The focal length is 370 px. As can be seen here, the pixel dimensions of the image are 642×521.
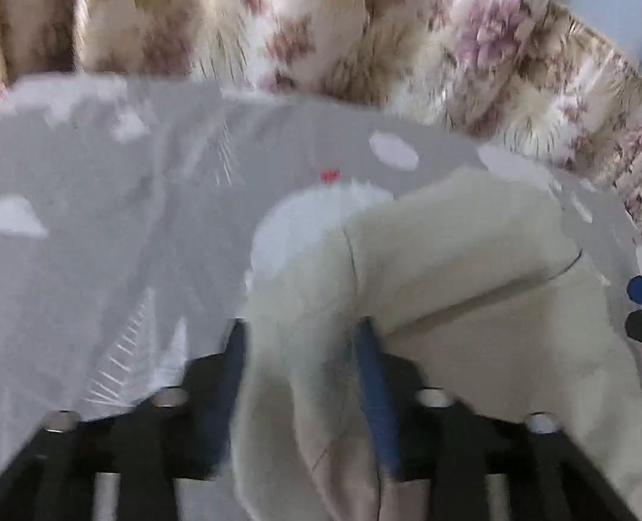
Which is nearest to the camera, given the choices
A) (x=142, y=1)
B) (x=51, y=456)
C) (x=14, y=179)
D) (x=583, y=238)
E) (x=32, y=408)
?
(x=51, y=456)

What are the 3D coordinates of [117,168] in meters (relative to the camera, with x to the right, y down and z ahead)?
(-0.161, -0.071, 0.254)

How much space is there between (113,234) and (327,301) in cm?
17.2

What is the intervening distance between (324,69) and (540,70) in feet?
1.302

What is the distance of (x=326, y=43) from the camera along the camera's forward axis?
1.191 feet

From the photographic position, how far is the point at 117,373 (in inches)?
6.80

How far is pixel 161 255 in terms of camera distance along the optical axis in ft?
0.738

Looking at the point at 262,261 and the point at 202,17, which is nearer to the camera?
the point at 262,261

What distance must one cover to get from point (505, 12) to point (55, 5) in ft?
1.850

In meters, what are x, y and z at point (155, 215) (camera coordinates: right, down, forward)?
(-0.116, -0.031, 0.241)

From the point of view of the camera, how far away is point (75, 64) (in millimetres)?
325

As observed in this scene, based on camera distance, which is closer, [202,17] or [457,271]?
[457,271]

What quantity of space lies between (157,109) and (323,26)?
0.643ft

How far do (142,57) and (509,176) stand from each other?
50.1 centimetres

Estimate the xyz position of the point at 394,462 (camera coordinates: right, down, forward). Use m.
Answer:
(0.015, 0.040, 0.064)

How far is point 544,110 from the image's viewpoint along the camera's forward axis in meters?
0.528

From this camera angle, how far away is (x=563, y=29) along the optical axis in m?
0.416

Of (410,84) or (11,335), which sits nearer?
(11,335)

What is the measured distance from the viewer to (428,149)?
0.406 meters

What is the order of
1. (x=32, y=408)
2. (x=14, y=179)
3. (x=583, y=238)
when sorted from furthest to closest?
(x=583, y=238), (x=14, y=179), (x=32, y=408)

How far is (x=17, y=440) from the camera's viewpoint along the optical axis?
0.127 m

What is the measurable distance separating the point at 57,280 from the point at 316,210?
0.651 ft

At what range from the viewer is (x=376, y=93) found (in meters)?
0.533
